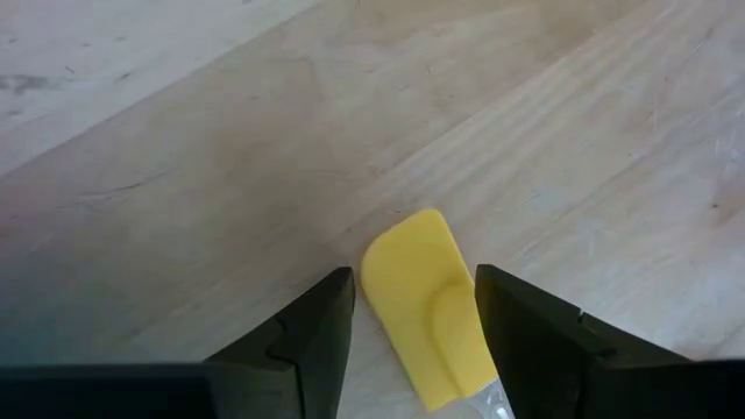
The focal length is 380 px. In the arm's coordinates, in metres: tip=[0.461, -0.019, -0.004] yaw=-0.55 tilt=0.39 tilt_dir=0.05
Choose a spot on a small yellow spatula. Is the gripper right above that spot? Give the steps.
Small yellow spatula: at (417, 283)
Spot straight below the gripper: (410, 279)
Gap right in the picture ≈ -0.001 m
Gap up in the picture ≈ 0.000 m
Picture right, in the arm's axes = (cos(yaw), sin(yaw)) = (cos(-0.55), sin(-0.55)) = (0.853, -0.523)
Picture up, in the arm's axes = (-sin(yaw), cos(yaw)) = (0.523, 0.853)
Move = gap right * picture right + gap up * picture up = -0.001 * (0.853, -0.523) + 0.000 * (0.523, 0.853) = (-0.001, 0.001) m
Goal = tip + move = (0.461, -0.019) + (-0.001, 0.001) = (0.460, -0.018) m
Distance to move = sqrt((-0.001)^2 + 0.001^2) = 0.001 m
Lined up (within 0.02 m)? 0.001 < 0.02, so yes
